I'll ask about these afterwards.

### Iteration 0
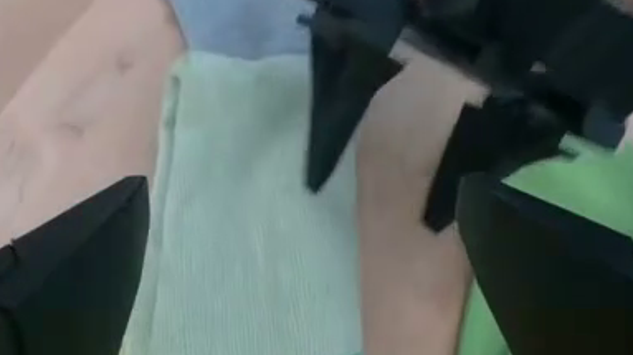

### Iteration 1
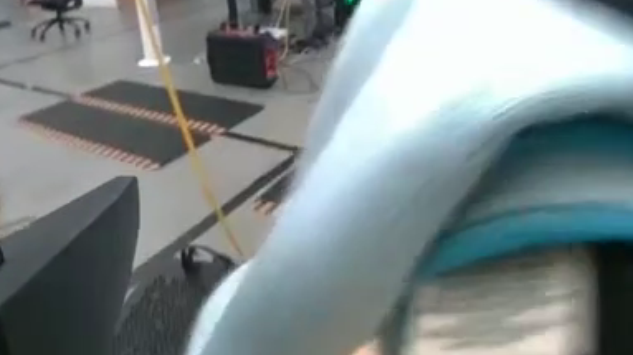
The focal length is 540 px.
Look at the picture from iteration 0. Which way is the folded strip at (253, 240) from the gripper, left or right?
Left, judging by the image.
